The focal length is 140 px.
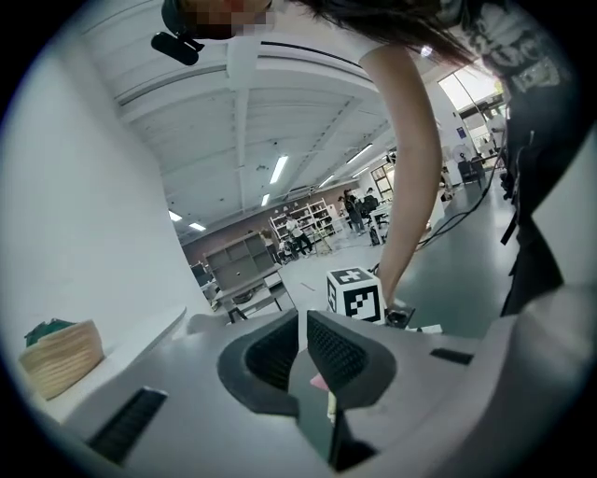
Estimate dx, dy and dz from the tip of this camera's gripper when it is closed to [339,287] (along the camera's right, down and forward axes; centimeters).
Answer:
(4.5, 1.0, 7.0)

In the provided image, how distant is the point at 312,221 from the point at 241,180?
8.523ft

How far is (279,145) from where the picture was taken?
2685 mm

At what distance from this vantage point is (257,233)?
2.107m

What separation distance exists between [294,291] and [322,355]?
108.67 inches

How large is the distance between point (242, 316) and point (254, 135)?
2.753 metres

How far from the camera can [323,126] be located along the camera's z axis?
2.531 metres

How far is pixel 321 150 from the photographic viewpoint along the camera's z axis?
3.222m

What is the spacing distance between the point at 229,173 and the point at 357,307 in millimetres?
3571

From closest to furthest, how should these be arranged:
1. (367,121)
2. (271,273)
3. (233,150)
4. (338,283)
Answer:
(338,283) → (271,273) → (233,150) → (367,121)

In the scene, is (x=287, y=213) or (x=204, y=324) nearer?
(x=204, y=324)

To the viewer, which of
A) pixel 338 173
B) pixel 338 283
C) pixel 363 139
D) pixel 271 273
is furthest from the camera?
pixel 338 173

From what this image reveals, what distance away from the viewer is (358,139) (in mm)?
3561

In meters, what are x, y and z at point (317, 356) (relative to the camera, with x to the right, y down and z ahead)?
(0.013, 0.082, 0.082)

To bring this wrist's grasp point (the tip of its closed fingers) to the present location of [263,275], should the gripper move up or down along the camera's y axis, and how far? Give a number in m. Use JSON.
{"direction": "down", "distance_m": 0.431}

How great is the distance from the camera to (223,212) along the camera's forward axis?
4440 mm

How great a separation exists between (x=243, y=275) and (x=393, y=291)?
217.0 cm

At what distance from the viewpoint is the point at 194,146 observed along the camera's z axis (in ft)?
5.314

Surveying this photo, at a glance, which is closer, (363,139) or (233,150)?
(233,150)

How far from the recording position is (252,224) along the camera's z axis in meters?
4.801

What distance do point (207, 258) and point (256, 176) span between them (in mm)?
2711

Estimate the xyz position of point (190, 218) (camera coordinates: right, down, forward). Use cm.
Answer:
(-354.2, -69.2, 388.0)

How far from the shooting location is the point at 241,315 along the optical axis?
1300 mm

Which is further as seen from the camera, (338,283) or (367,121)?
(367,121)

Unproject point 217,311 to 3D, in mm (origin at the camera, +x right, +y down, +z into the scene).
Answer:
(-2226, 1939, 3269)

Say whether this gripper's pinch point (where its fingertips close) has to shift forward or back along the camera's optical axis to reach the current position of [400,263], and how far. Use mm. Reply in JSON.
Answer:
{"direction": "forward", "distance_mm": 95}

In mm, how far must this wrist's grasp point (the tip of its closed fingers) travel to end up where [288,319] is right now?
27
